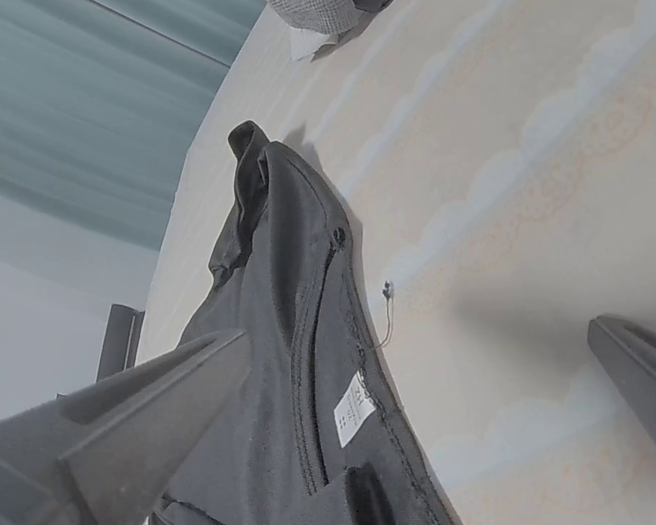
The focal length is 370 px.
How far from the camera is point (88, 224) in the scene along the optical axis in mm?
2408

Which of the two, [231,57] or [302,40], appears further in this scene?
[231,57]

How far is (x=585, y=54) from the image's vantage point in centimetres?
8.9

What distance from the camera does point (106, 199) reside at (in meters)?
2.231

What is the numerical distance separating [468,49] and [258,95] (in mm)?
460

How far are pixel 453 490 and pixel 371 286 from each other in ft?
0.297

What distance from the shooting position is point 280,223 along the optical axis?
24.4 centimetres

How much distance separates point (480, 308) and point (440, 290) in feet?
0.067

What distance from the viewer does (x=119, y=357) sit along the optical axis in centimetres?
223.6

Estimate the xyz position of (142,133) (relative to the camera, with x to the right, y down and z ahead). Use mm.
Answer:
(-1009, -616, 1841)

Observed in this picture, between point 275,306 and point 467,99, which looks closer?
point 467,99

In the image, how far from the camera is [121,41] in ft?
4.605

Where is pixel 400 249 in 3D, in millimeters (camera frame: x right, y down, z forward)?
(31, -5, 162)

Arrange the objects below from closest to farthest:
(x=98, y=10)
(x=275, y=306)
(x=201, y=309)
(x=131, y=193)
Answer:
(x=275, y=306)
(x=201, y=309)
(x=98, y=10)
(x=131, y=193)

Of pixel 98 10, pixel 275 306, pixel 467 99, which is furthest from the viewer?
pixel 98 10

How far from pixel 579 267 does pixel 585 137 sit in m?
0.040

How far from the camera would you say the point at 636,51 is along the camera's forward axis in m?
0.073

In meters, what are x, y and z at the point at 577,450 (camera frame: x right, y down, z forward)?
(0.059, 0.053, 0.082)

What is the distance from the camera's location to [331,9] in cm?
23.2

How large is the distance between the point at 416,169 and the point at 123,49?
1836mm

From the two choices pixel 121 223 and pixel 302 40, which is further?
pixel 121 223

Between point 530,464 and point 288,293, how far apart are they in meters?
0.162

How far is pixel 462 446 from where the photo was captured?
0.116m
